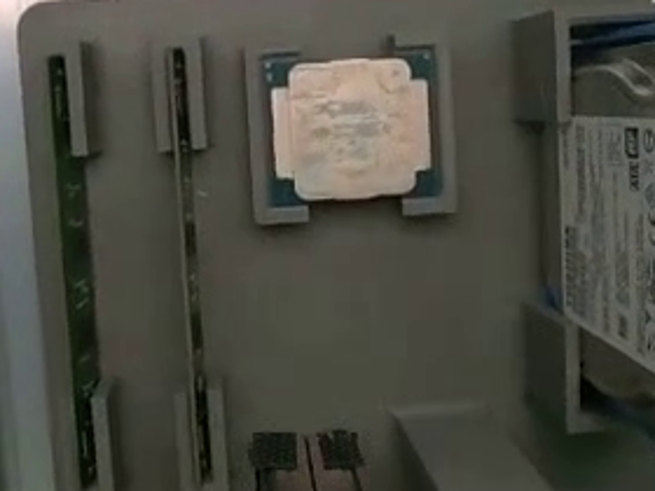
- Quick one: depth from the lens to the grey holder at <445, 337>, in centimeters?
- Roughly 31.4 centimeters
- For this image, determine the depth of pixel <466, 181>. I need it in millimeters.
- Roughly 307 millimeters
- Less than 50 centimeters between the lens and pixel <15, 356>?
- Yes
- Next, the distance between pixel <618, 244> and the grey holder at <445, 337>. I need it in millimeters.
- Roughly 82 millimeters
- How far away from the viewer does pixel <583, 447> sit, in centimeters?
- Roughly 32.6 centimeters
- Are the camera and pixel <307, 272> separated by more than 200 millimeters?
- Yes
